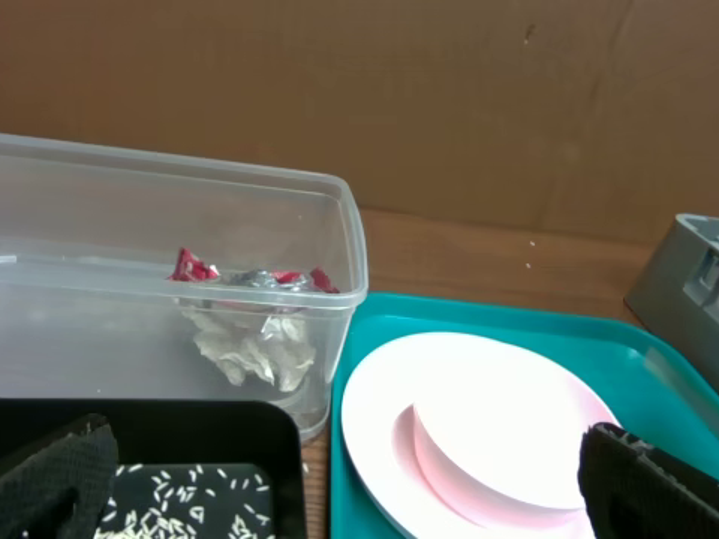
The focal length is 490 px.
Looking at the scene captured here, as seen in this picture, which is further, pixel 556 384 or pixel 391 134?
pixel 391 134

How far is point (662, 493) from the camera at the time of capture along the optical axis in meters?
0.07

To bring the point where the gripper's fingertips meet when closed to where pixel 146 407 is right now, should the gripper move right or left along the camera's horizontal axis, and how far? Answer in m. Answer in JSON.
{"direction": "left", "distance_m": 0.106}

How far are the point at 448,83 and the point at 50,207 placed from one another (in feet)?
1.38

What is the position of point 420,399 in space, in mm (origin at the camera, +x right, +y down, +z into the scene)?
(35, 74, 280)

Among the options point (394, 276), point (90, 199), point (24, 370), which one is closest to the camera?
point (24, 370)

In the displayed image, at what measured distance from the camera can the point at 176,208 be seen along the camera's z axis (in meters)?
0.40

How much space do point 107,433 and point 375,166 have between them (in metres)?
0.54

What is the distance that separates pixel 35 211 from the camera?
0.39 metres

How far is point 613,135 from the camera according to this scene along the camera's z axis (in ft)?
1.95

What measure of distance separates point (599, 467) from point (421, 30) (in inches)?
20.68

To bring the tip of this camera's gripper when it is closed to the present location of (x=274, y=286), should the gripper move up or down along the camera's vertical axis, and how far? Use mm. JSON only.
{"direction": "up", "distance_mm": 24}

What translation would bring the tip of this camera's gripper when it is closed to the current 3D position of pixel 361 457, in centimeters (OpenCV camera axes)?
(0.4, 6.9, 17.2)

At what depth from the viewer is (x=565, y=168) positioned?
61.4 centimetres

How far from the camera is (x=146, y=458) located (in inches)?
10.21

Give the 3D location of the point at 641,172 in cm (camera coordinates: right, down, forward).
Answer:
(35.9, -12.3, 62.2)

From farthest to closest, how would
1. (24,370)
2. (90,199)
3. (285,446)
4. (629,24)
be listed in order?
(629,24), (90,199), (24,370), (285,446)

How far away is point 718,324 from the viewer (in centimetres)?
41.4

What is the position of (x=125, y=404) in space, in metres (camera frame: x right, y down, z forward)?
(-0.118, 0.068, 0.241)

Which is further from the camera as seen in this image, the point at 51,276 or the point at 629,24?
the point at 629,24

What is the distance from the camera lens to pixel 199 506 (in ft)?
0.81

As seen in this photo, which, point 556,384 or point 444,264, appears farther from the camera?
point 444,264

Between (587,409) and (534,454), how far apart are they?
0.154ft

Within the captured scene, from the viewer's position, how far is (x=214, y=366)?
0.987 feet

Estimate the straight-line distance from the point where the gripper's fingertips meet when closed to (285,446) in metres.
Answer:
0.18

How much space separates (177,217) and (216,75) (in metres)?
0.22

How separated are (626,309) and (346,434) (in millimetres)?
385
